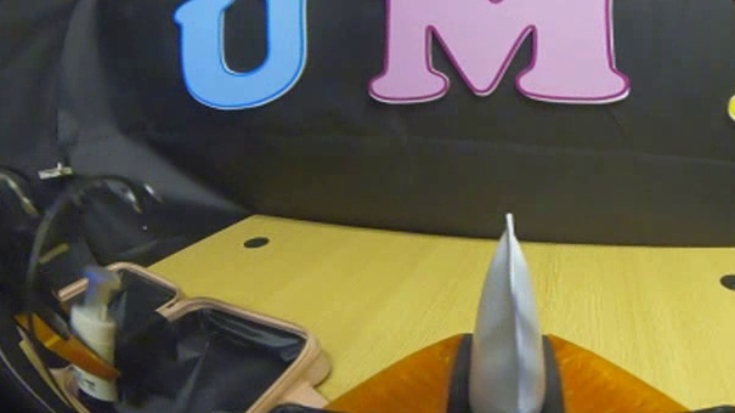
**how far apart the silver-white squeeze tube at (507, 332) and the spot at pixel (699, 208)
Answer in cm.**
57.7 cm.

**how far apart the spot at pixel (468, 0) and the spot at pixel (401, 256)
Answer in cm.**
46.5 cm.

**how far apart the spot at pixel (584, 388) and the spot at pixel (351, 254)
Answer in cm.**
56.6 cm.

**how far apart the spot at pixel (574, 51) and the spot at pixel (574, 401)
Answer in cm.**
49.0 cm.

